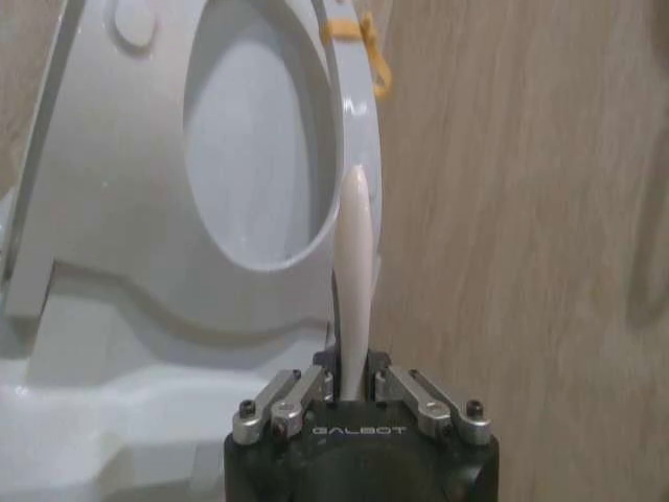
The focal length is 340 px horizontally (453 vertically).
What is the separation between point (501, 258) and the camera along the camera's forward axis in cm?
66.5

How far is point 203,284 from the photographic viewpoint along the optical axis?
35.3 cm

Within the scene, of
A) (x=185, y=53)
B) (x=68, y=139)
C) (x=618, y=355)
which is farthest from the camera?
(x=618, y=355)

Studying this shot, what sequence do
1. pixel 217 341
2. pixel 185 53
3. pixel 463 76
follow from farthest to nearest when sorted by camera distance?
1. pixel 463 76
2. pixel 217 341
3. pixel 185 53

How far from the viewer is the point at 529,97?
2.250 ft

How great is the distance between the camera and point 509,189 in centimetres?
67.9

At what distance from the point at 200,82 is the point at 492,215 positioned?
573mm

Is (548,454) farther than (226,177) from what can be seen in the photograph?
Yes

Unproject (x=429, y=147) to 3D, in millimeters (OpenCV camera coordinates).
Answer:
(231, -198, 845)

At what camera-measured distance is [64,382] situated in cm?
29.8

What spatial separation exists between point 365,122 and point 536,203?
1.237 ft

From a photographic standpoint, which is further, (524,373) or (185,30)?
(524,373)

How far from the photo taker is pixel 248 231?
1.458ft

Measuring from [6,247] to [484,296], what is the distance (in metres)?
0.693

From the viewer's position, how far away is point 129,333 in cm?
33.1

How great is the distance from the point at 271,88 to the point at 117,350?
314 millimetres

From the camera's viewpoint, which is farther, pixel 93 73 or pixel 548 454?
pixel 548 454

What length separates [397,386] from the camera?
0.505ft

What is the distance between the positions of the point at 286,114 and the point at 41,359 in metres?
0.350

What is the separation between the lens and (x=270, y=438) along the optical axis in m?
0.126

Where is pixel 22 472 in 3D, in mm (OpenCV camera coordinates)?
(-232, 122, 249)

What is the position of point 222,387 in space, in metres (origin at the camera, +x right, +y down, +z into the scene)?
(-0.136, 0.119, 0.401)

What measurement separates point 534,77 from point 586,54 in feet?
0.292
